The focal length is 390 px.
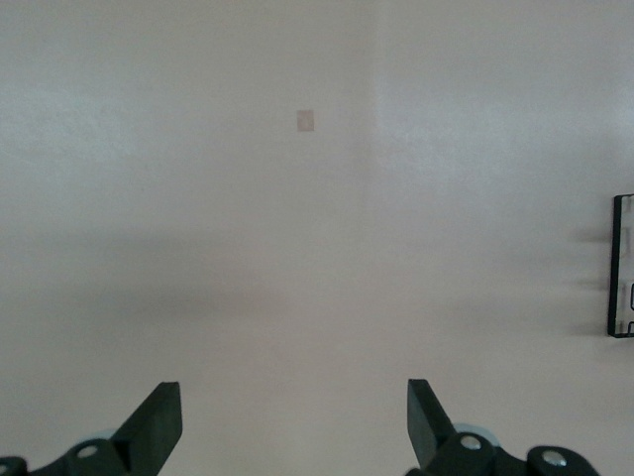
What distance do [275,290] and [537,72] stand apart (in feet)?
1.612

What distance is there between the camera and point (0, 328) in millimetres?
569

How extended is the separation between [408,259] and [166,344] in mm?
389

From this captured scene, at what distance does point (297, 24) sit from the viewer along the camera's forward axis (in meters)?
0.522

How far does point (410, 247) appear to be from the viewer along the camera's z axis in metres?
0.575

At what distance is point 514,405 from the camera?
2.037 ft

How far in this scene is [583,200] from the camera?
1.885 ft

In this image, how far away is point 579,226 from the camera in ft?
1.904

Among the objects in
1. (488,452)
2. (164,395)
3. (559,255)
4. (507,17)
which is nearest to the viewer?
(488,452)

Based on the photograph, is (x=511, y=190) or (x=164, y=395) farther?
(x=511, y=190)

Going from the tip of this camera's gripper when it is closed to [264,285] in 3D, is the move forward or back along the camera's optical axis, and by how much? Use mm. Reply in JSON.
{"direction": "forward", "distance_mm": 411}

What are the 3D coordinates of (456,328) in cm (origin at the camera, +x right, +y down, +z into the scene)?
(21.2, 13.5, 59.7)

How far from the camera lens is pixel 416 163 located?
55.7 cm

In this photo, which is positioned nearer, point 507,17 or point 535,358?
point 507,17

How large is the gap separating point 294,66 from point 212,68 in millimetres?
113

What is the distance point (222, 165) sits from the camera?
1.793 ft

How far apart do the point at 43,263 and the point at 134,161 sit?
0.671 ft

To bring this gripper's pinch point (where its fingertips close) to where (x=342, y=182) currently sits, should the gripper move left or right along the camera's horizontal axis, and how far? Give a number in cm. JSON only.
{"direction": "right", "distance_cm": 4.2}

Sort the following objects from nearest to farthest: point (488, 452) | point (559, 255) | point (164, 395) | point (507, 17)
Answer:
point (488, 452), point (164, 395), point (507, 17), point (559, 255)

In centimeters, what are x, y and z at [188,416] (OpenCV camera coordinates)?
(-20.7, 27.6, 60.2)

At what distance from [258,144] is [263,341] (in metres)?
0.294

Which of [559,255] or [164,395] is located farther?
[559,255]

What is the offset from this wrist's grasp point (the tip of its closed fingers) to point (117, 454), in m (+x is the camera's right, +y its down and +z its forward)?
(-0.046, -0.004, -0.059)

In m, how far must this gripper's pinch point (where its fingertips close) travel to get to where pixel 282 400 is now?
0.480

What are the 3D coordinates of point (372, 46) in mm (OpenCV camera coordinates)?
(73, -272, 530)

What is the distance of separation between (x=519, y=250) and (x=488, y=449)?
549 mm

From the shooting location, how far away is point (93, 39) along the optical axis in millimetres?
515
